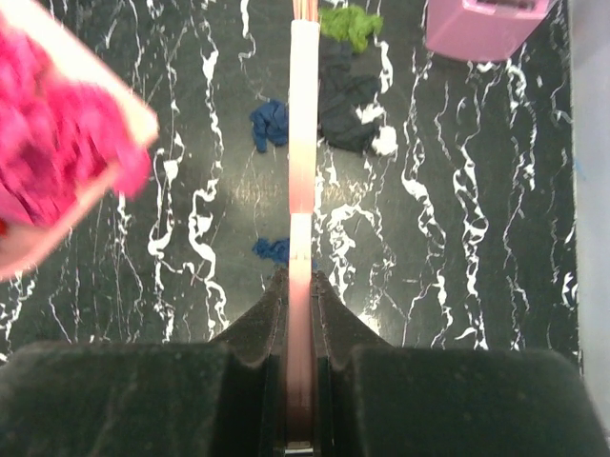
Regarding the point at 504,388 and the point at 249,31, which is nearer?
the point at 504,388

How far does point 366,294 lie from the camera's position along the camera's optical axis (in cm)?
37.8

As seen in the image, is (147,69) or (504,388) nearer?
(504,388)

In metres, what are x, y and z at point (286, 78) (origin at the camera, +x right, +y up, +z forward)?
(-0.019, 0.154, 0.374)

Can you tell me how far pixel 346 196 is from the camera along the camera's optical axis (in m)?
0.377

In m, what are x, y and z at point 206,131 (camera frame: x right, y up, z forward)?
(-0.097, 0.099, 0.366)

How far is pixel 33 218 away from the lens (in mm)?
179

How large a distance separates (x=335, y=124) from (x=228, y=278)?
183mm

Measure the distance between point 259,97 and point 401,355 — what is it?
371mm

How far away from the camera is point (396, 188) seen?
382mm

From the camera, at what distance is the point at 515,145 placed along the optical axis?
0.393 meters

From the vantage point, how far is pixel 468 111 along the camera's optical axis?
38.9 cm

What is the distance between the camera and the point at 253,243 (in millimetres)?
369

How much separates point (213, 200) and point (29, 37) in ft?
0.673

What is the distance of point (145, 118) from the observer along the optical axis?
18.0 centimetres

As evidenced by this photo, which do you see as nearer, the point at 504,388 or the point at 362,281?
the point at 504,388

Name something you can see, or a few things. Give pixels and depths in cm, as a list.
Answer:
- thin pink-and-white brush handle (301, 143): 13.0 cm

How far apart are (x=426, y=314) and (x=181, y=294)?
9.72 inches
